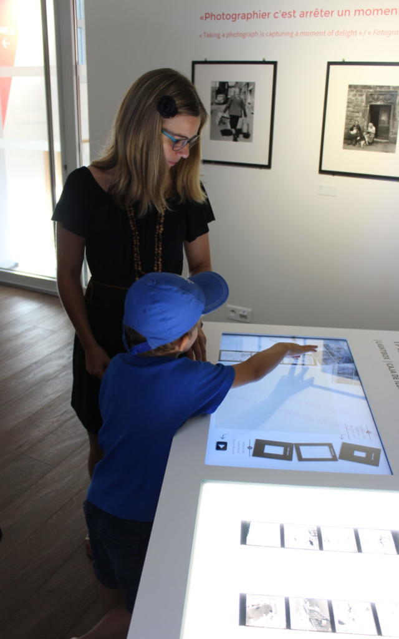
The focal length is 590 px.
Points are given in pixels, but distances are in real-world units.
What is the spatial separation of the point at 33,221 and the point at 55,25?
5.16ft

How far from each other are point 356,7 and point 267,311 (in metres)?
1.79

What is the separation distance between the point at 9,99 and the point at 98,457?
389 cm

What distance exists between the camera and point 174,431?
1363 millimetres

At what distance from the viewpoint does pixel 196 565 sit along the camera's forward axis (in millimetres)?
1043

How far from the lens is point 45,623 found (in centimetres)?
195

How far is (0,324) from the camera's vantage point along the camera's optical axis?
4414 mm

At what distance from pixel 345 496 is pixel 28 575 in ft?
4.68

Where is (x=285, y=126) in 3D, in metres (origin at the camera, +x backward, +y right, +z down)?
(-3.42, 0.50, -1.11)

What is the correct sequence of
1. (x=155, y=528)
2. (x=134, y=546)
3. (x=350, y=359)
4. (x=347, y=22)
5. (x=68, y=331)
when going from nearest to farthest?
(x=155, y=528) → (x=134, y=546) → (x=350, y=359) → (x=347, y=22) → (x=68, y=331)

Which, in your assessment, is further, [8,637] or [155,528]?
[8,637]

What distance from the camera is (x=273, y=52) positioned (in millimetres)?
3320

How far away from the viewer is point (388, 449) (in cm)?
135

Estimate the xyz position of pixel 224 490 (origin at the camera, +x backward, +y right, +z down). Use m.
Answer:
(-1.21, 0.05, 0.35)

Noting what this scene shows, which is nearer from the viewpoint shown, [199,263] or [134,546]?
[134,546]

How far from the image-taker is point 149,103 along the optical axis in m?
1.58

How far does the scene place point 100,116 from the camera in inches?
156

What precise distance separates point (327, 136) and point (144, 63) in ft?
4.13

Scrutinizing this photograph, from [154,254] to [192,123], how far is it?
382 millimetres

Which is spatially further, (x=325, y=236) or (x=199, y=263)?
(x=325, y=236)

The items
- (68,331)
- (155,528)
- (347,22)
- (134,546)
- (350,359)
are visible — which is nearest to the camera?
(155,528)

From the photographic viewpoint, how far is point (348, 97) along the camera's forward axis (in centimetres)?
319

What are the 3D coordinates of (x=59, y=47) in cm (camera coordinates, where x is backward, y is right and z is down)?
(-441, -104, -203)
